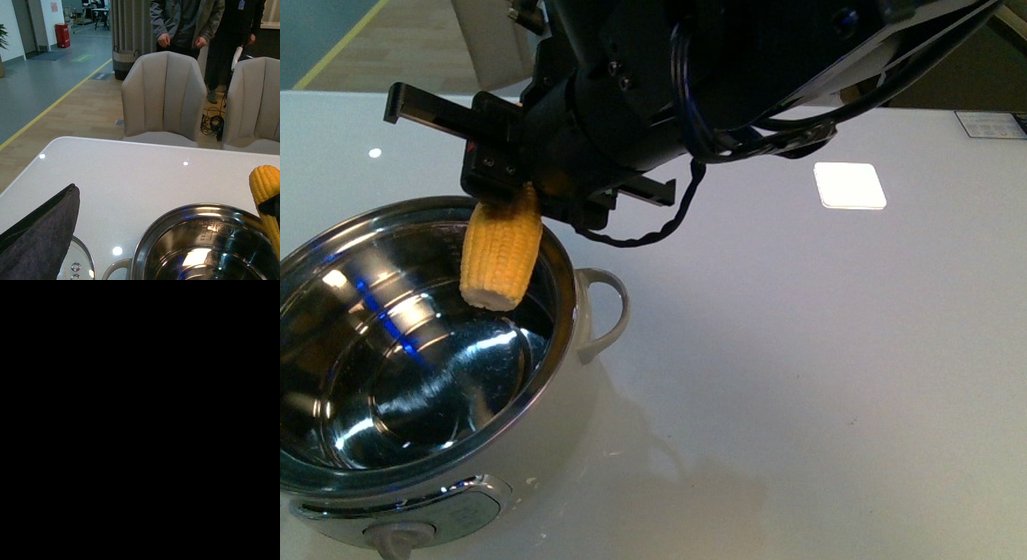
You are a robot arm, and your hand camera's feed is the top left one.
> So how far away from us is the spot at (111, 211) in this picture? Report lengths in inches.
22.2
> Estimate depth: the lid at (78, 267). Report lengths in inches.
17.4
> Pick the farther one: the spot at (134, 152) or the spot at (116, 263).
spot at (134, 152)
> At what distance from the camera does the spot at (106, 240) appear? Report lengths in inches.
19.4
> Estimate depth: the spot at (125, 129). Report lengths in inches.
57.9
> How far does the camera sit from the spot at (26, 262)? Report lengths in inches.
2.7
